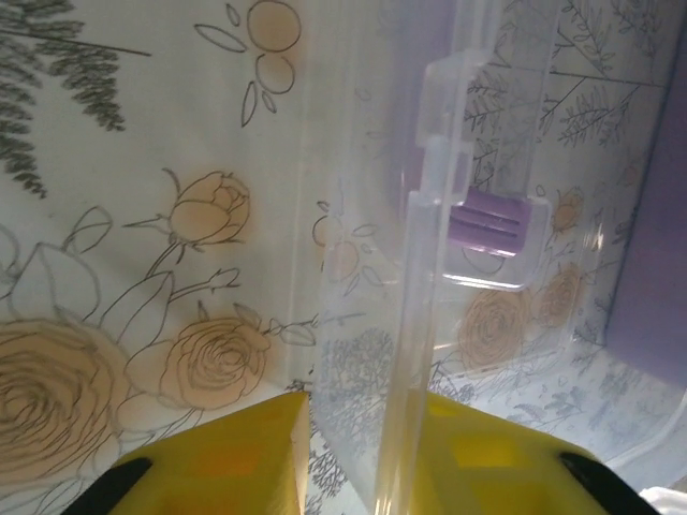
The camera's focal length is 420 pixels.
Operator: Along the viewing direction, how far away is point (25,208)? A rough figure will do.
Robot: ~8 centimetres
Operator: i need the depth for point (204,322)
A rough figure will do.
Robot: ~10 centimetres
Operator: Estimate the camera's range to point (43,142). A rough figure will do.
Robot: ~8 centimetres
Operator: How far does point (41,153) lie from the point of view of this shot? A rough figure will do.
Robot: ~8 centimetres
